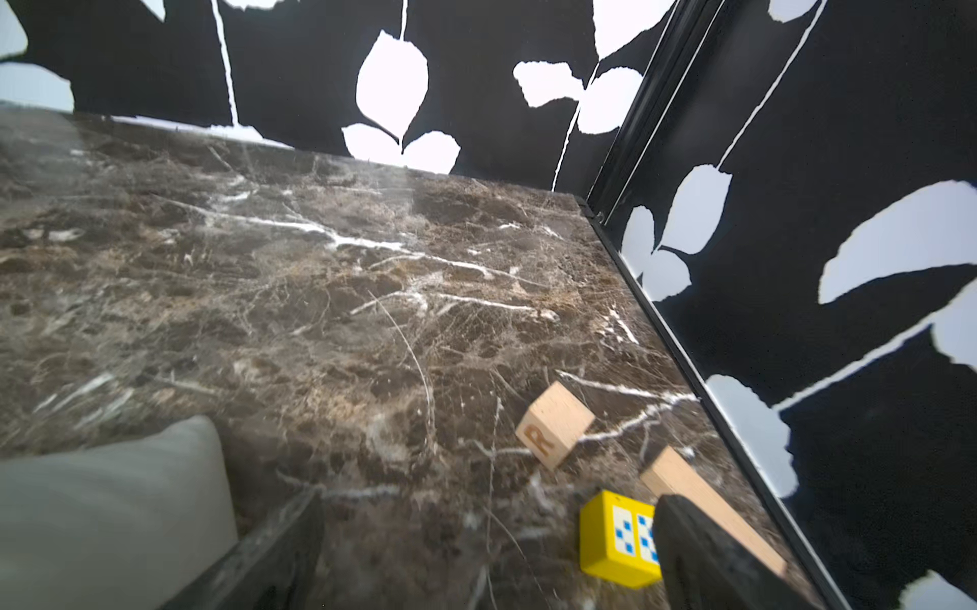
Q1. For my lab report, what is the width of the lettered wooden cube? I need it in centimeters. Answer in a sentence.
A1. I'd estimate 4.0 cm.

Q2. What distance separates the lettered wooden cube at pixel x=555, y=430 from the yellow block at pixel x=616, y=538? I need it in centimeters. Tell me briefly.
A2. Approximately 5.4 cm.

